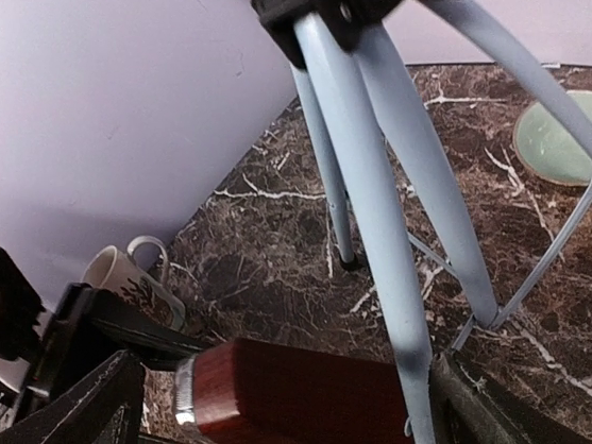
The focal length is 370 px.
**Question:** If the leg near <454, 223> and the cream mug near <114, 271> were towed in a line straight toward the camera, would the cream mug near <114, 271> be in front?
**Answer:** no

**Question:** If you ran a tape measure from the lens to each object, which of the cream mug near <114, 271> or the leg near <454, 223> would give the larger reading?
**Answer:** the cream mug

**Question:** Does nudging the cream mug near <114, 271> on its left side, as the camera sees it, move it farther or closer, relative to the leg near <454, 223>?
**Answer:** closer

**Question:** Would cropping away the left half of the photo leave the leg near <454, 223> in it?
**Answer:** yes

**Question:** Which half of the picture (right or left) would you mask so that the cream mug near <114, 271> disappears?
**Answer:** left

